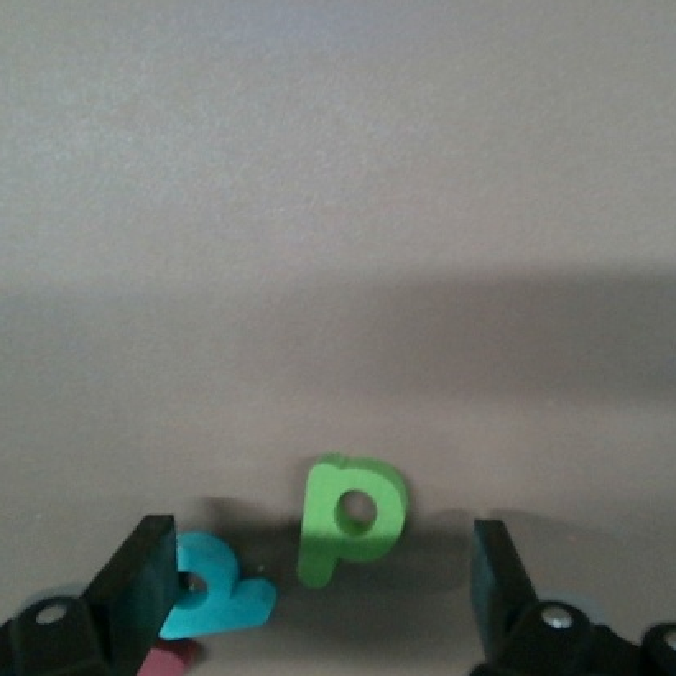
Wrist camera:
- camera-to-teal p-shaped letter located at column 216, row 589 distance (metres): 0.159
- left or right from the fingertips to the teal p-shaped letter located at column 216, row 589: left
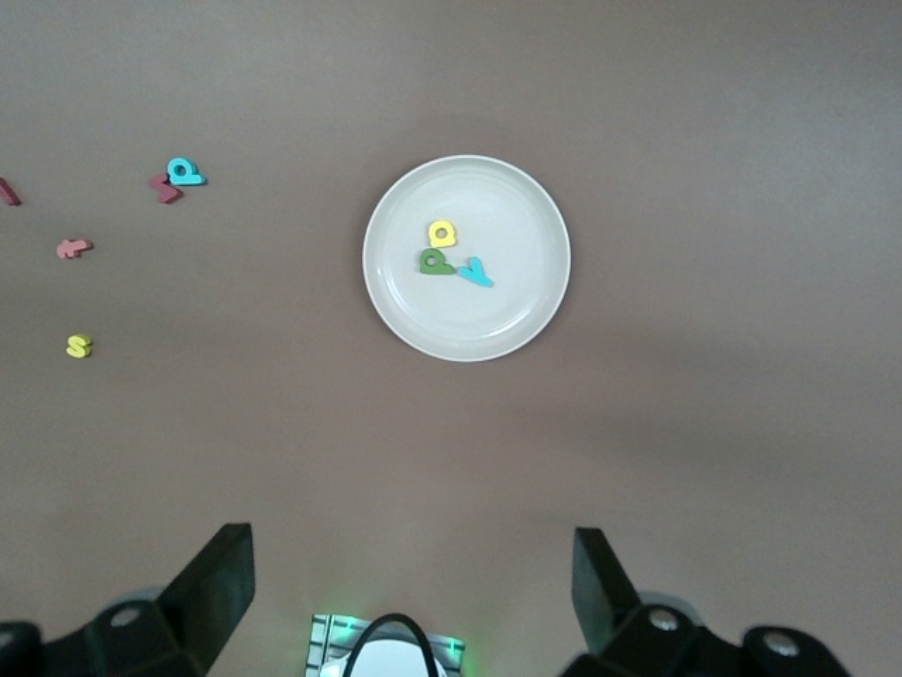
- camera-to-beige plate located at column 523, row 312 distance (metres): 0.550
- left or right from the fingertips to the beige plate: right
